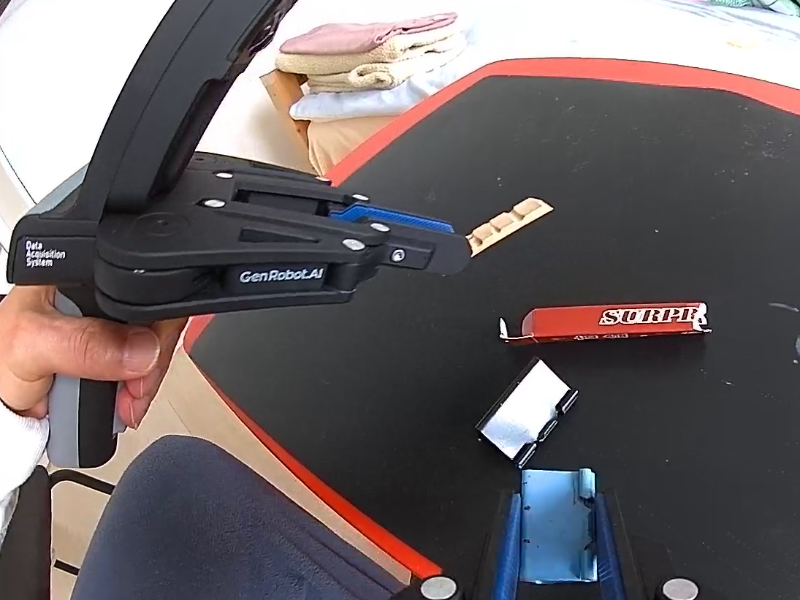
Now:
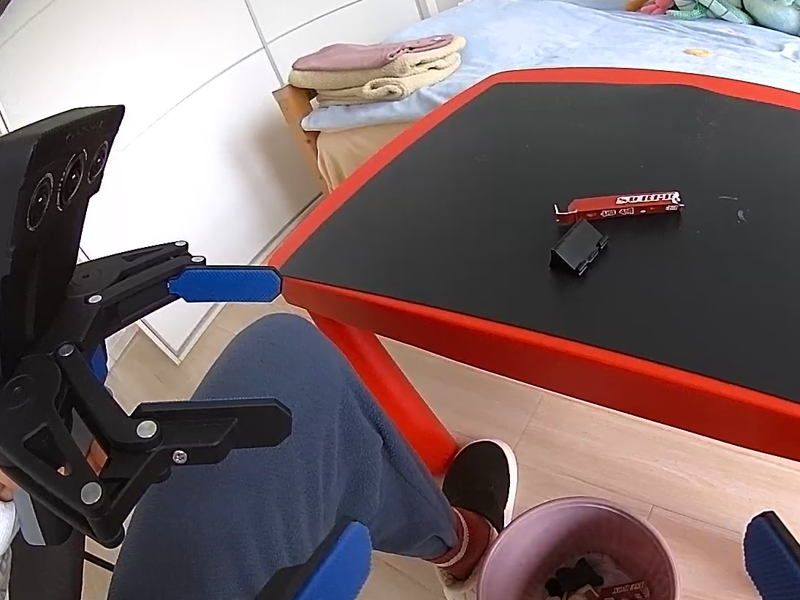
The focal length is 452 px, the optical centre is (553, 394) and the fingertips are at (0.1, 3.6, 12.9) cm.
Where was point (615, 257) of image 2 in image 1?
[587, 413]
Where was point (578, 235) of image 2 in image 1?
[525, 396]
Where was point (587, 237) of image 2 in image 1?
[540, 398]
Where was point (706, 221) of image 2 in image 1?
[744, 354]
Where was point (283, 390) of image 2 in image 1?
[174, 558]
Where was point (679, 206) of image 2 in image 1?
[702, 331]
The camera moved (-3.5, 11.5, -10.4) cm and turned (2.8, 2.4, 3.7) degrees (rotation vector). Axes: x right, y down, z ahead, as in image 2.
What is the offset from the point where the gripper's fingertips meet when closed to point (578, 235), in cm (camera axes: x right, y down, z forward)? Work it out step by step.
Match in image 1: (525, 396)
Lens distortion: small
Without the rotation = (525, 396) rotated by (-2.8, -2.4, -3.7) degrees = (507, 421)
Disparity in y = 421 − 235 = 186 px
Pixels from centre = 421 − 394 = 27 px
Depth = (focal length × move down − pixels from centre × move ahead) / disparity = (452 × 11.5 − 27 × (-10.4)) / 186 = (5198 − (-280.8)) / 186 = 5478.8 / 186 = 29.5 cm
Right of the camera ≈ 1.7 cm
Down from the camera ≈ -10.8 cm
Offset = (right, down, depth) − fingertips = (1.7, -10.8, 29.5) − (0.1, 3.6, 12.9) = (1.6, -14.4, 16.6) cm
Is that point where the fingertips would close? no
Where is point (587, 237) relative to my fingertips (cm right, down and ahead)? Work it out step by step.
Match in image 1: (540, 398)
Lens distortion: small
Without the rotation = (540, 398) rotated by (-2.8, -2.4, -3.7) degrees = (522, 422)
Disparity in y = 422 − 237 = 185 px
Pixels from centre = 422 − 394 = 28 px
Depth = (focal length × move down − pixels from centre × move ahead) / disparity = (452 × 11.5 − 28 × (-10.4)) / 185 = (5198 − (-291.2)) / 185 = 5489.2 / 185 = 29.7 cm
Right of the camera ≈ 2.3 cm
Down from the camera ≈ -10.8 cm
Offset = (right, down, depth) − fingertips = (2.3, -10.8, 29.7) − (0.1, 3.6, 12.9) = (2.2, -14.4, 16.8) cm
Is that point where the fingertips would close? no
